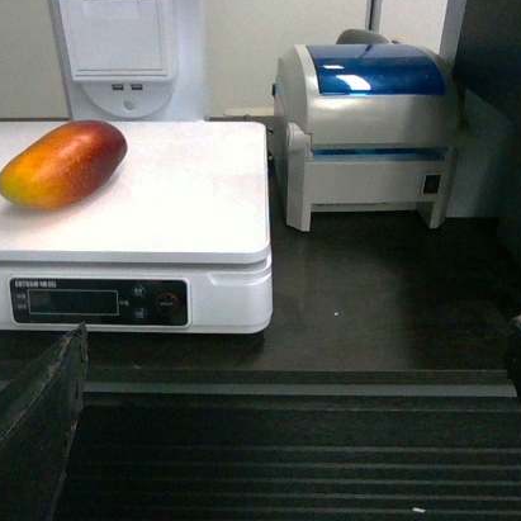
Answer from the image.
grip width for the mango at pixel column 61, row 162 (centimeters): 6
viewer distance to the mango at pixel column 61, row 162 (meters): 0.40
